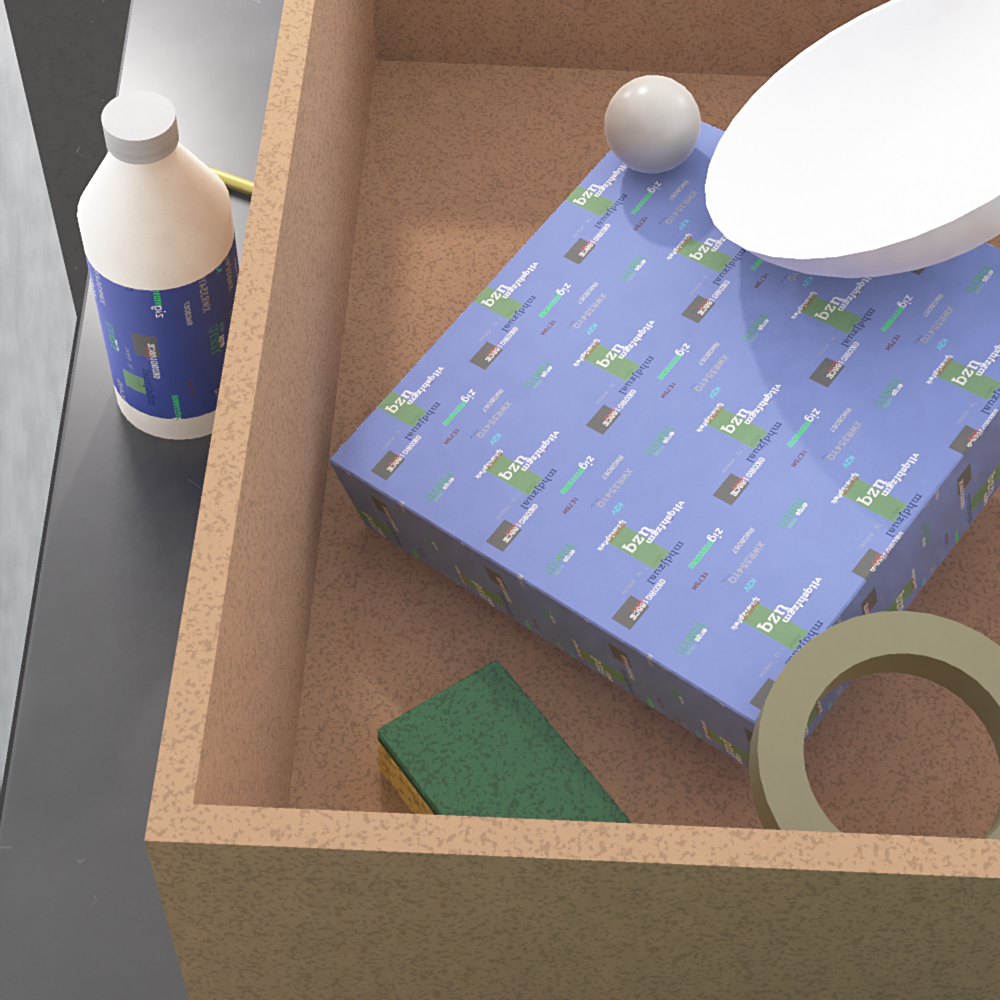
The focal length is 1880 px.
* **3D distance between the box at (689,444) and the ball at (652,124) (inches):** 5.9
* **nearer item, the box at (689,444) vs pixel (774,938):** pixel (774,938)
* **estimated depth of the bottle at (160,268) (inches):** 31.1
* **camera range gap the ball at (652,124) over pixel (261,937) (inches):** 9.8
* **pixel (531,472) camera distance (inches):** 30.6
